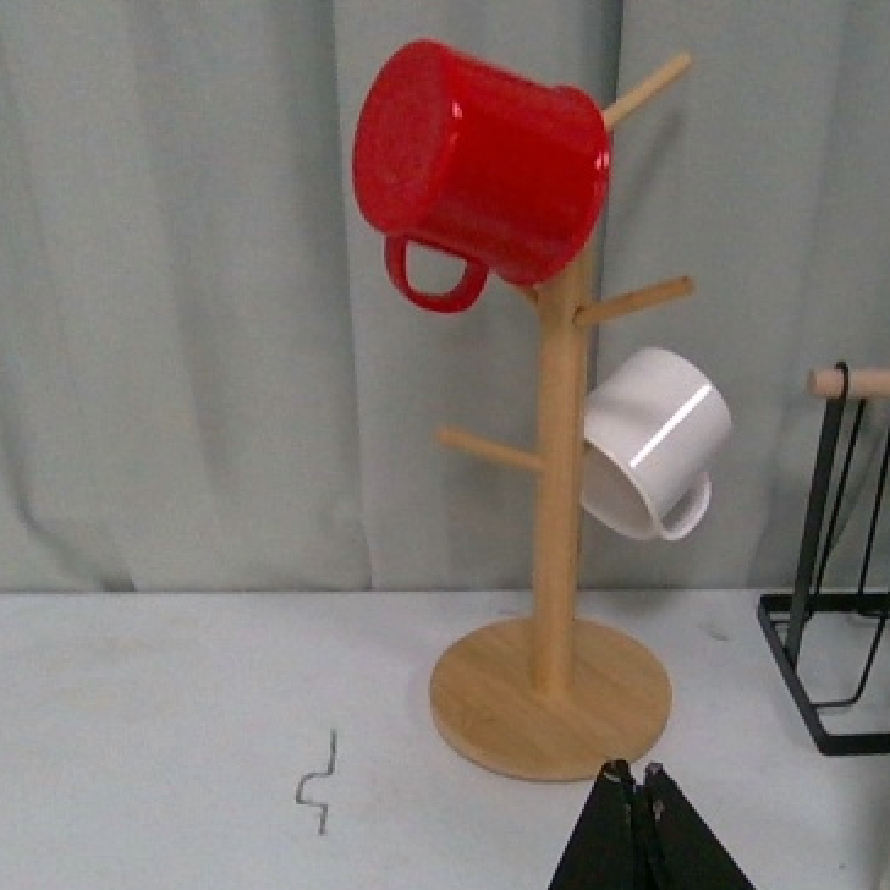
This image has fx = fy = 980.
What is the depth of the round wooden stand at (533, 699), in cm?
50.2
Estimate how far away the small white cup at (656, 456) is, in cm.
46.9
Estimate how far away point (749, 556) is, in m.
0.597
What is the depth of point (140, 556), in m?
0.581
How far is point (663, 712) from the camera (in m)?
0.494
